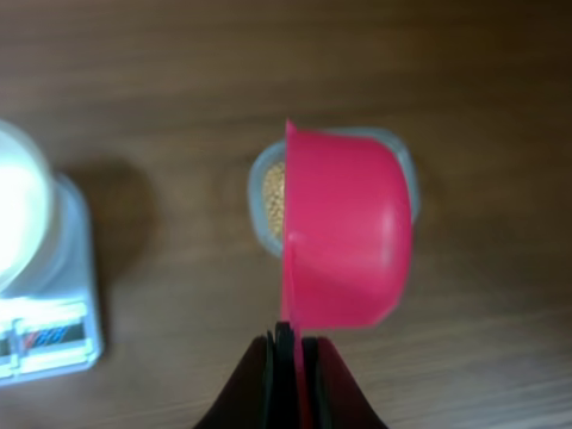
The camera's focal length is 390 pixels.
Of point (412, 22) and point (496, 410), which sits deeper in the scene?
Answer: point (412, 22)
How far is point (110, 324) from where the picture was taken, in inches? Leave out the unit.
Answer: 16.4
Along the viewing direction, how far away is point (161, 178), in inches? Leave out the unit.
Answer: 17.7
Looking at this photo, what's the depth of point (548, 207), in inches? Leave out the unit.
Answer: 18.3
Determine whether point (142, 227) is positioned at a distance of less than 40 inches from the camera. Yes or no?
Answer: Yes
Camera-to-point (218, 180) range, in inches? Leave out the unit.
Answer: 17.8
